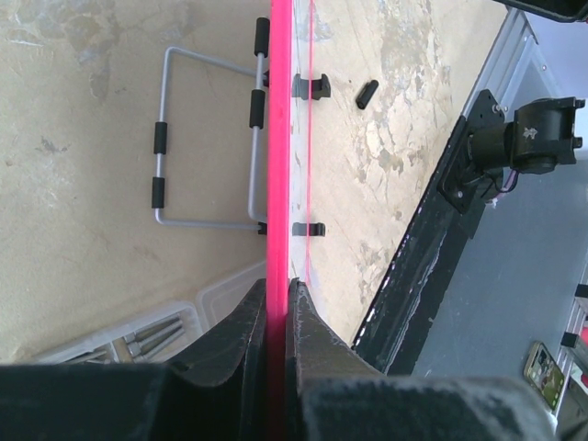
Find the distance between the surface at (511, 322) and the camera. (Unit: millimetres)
Looks like 668 millimetres.
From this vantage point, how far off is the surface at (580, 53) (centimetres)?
It's roughly 68.9 centimetres from the lens.
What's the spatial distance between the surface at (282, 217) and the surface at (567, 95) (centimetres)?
They're about 88.4 centimetres apart.
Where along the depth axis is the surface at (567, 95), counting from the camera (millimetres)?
762 millimetres.
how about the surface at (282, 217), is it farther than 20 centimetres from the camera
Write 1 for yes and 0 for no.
0
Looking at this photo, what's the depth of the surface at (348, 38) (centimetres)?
I'd estimate 46.3 centimetres.
